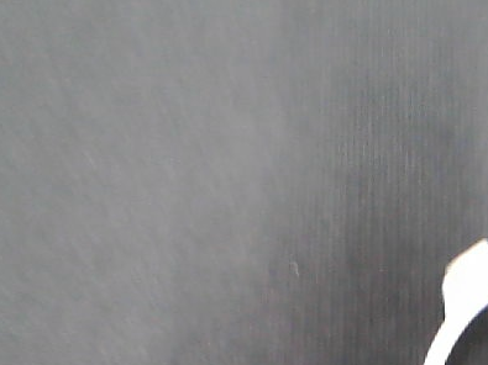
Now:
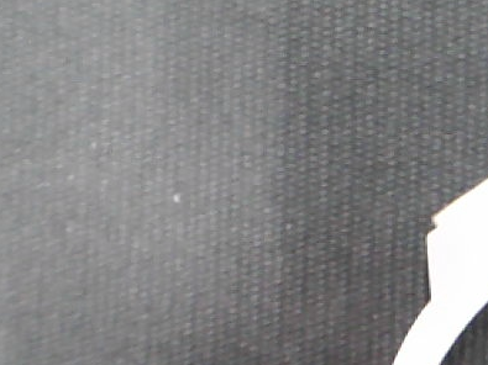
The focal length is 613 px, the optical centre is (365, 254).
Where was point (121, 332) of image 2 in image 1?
[290, 341]
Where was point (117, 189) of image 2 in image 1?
[290, 262]
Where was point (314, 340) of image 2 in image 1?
[400, 345]
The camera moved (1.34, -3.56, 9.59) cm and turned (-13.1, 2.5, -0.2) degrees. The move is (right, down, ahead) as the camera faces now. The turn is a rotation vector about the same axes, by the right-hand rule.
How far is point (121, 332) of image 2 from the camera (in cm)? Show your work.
Match in image 1: (290, 341)
Lens distortion: small
With the camera's turn undone = (290, 341) rotated by (13.1, -2.5, 0.2) degrees = (263, 200)
Parallax in x = 263 - 121 = 142 px
Pixels from centre = 263 - 365 = -102 px
Depth = (focal length * move right - pixels from centre * move ahead) / parallax = (613 * 1.34 - (-102) * 9.59) / 142 = (821.42 - (-978.18)) / 142 = 1799.6 / 142 = 12.7 cm
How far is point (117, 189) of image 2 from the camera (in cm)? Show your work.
Match in image 1: (290, 262)
Lens distortion: small
With the camera's turn undone = (290, 262) rotated by (13.1, -2.5, 0.2) degrees = (261, 119)
Parallax in x = 261 - 117 = 144 px
Pixels from centre = 261 - 365 = -104 px
Depth = (focal length * move right - pixels from centre * move ahead) / parallax = (613 * 1.34 - (-104) * 9.59) / 144 = (821.42 - (-997.36)) / 144 = 1818.78 / 144 = 12.6 cm
